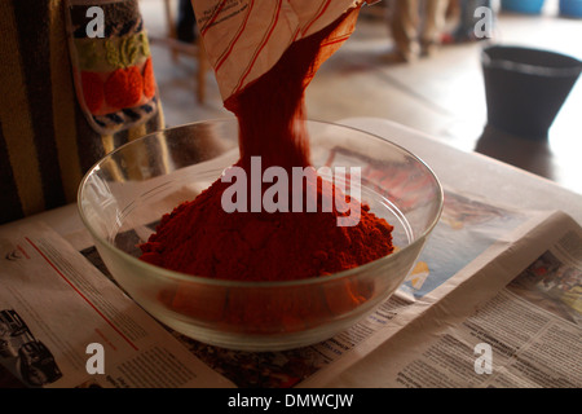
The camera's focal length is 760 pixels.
Operator: Tell me the actual length of the bowl rim. Use a full sentence.
Robot: Judging from the image, the bowl rim is about 23.8 centimetres long.
Operator: depth of the bowl rim
Use a full sentence.
Robot: By my estimate, the bowl rim is 49.4 centimetres from the camera.
